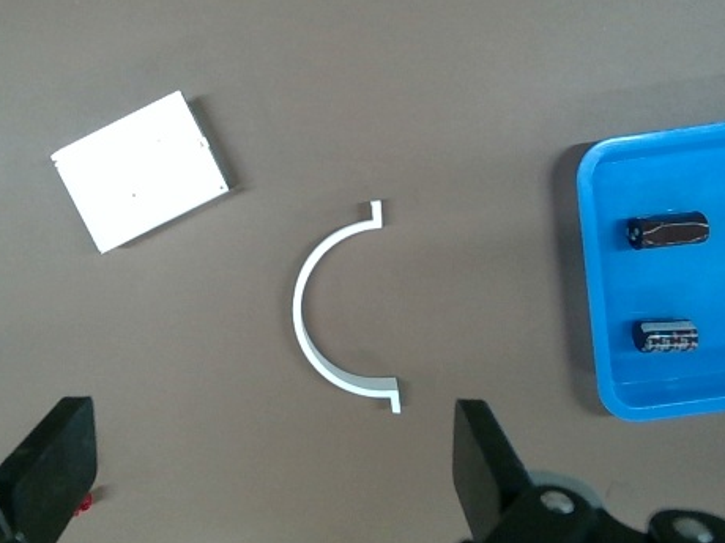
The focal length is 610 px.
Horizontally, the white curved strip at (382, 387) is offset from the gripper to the right.
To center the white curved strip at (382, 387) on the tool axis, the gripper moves 0.075 m to the right and 0.148 m down.
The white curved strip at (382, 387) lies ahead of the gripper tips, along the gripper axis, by 0.396 m.
